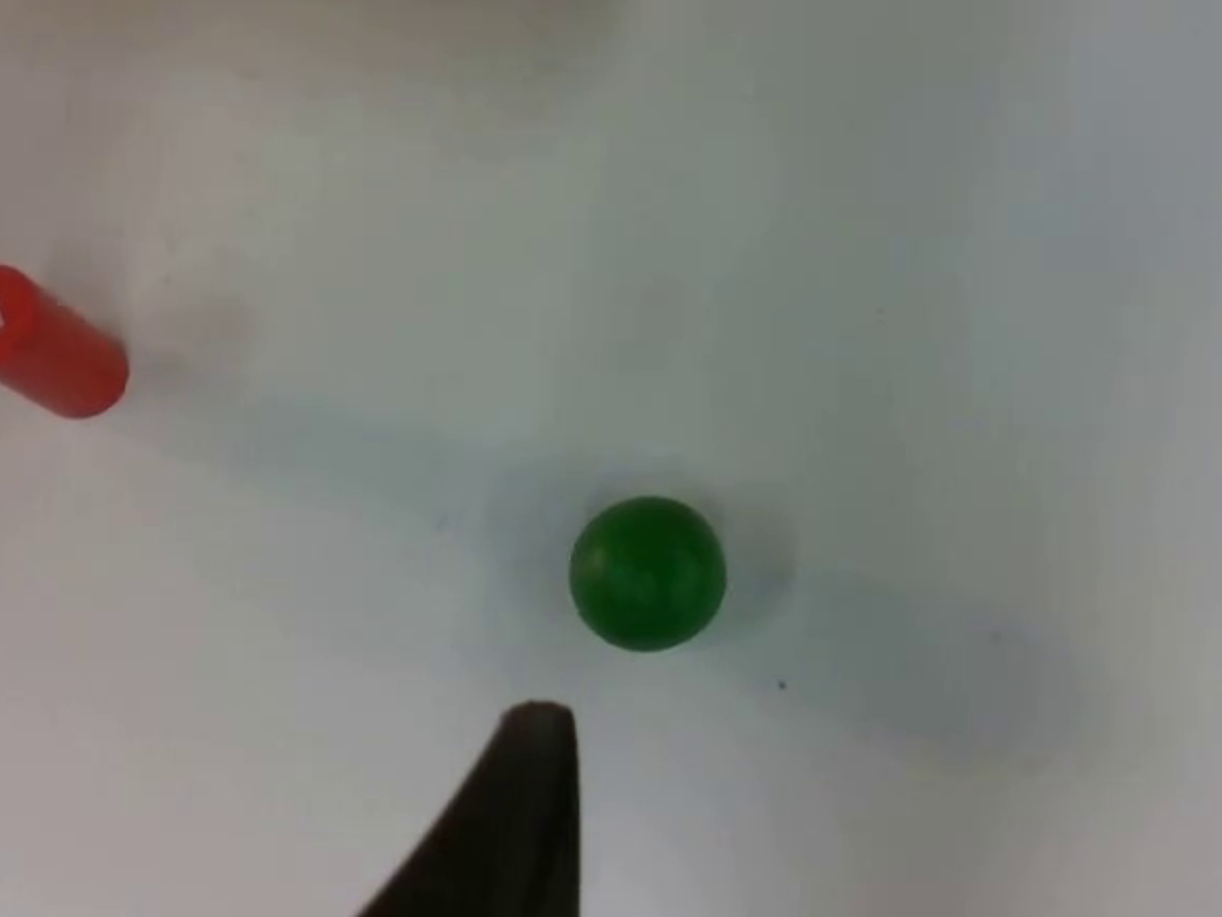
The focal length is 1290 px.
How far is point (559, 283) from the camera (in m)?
0.412
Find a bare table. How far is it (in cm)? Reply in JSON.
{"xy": [974, 217], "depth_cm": 41.4}
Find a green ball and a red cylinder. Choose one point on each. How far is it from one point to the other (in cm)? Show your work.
Green ball: pixel (650, 574), depth ≈ 34.9 cm
Red cylinder: pixel (39, 344), depth ≈ 35.8 cm
Gap in the image plane ≈ 17.9 cm
Depth gap = 35.8 − 34.9 = 0.9 cm
Straight-line distance = √(gap in the image plane² + depth gap²) = √(17.9² + 0.9²) = 17.9 cm
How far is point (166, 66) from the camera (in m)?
0.436
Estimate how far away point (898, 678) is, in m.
0.377
